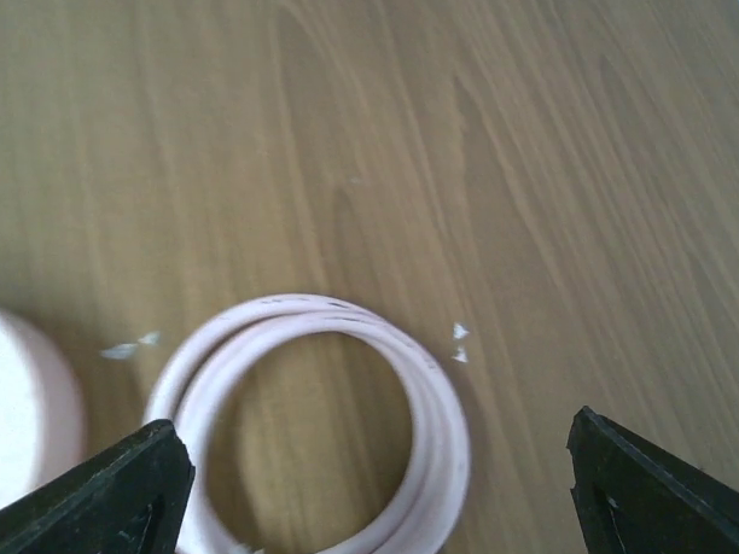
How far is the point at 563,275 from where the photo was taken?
0.206 meters

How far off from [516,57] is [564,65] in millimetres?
28

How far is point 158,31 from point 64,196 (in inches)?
3.33

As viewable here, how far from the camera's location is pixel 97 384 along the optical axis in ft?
0.515

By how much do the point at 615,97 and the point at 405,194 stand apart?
13.7 cm

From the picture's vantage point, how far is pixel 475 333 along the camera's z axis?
18.9cm

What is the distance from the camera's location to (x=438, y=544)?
0.145 m

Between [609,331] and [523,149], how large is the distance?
0.303 feet

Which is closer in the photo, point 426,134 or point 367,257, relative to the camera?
point 367,257

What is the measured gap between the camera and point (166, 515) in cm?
8.5

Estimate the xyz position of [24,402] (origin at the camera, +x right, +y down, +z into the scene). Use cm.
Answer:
(-9.2, 3.3, 12.6)

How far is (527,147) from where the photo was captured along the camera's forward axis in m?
0.224

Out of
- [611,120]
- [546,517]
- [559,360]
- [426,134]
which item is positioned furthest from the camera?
[611,120]

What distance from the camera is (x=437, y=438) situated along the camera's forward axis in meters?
0.160

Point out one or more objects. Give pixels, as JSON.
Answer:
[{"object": "pink cable coil", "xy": [315, 437]}]

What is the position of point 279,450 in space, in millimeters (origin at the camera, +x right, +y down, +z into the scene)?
(-31, 59, 161)

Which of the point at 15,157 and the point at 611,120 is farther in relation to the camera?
the point at 611,120

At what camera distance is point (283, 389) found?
0.551 ft
